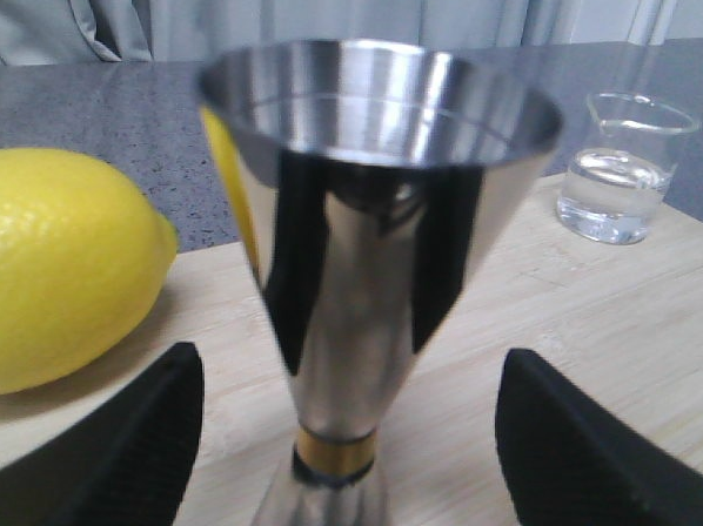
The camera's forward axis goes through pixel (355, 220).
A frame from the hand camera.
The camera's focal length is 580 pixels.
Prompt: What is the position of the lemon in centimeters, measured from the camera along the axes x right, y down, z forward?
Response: (-7.2, 0.8, 15.0)

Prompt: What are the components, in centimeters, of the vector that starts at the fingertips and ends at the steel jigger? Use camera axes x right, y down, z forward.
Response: (0.2, -3.9, -6.2)

